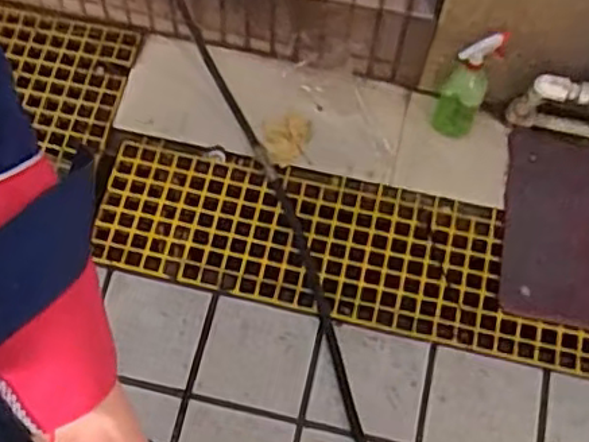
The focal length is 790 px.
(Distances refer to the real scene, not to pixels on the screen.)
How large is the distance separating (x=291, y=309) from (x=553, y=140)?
0.661 m

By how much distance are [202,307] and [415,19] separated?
0.704m

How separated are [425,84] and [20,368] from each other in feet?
4.789

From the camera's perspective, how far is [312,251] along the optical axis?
1.611 m

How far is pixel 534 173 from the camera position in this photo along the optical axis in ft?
5.419

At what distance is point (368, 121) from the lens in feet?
5.627

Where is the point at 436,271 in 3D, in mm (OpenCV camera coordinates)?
(278, 101, 1561)

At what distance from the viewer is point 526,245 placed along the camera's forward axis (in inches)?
62.57

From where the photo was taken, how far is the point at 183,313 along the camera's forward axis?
1557 mm

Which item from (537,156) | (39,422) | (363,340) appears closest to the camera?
(39,422)

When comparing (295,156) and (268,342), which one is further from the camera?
(295,156)

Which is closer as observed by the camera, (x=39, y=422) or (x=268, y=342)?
(x=39, y=422)

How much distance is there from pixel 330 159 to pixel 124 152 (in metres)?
0.451

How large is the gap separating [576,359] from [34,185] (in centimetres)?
133.3

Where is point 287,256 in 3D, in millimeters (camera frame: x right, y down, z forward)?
(-14, 74, 1611)

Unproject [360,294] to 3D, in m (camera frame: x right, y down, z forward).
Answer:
(0.129, 0.144, 1.538)

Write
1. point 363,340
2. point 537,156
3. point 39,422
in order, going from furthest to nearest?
point 537,156 > point 363,340 > point 39,422

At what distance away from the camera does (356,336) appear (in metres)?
1.509

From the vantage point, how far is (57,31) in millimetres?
1892

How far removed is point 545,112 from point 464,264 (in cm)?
36.0

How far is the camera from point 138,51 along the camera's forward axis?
187.2cm

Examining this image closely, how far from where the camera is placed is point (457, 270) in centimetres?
157.4

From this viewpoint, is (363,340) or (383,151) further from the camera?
(383,151)
